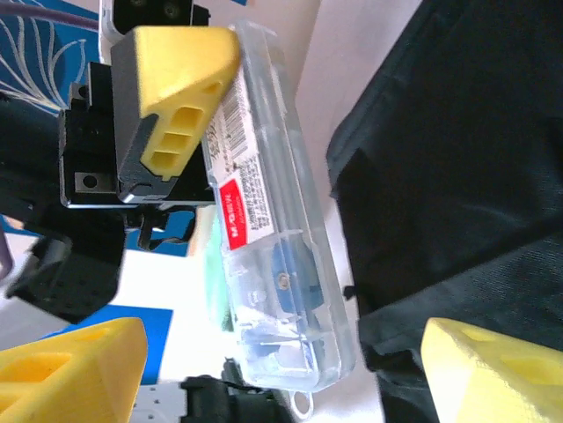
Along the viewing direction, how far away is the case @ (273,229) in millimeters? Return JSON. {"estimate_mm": 105}
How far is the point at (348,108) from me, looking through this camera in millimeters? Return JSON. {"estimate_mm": 499}
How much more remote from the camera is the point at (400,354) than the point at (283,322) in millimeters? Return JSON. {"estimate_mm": 156}
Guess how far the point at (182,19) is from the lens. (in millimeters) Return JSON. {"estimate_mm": 192}
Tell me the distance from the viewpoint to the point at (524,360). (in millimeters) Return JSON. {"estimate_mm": 71}
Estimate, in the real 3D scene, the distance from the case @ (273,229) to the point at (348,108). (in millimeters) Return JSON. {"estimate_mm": 435}
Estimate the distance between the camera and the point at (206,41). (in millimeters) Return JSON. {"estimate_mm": 116}
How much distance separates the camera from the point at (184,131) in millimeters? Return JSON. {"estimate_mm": 129}
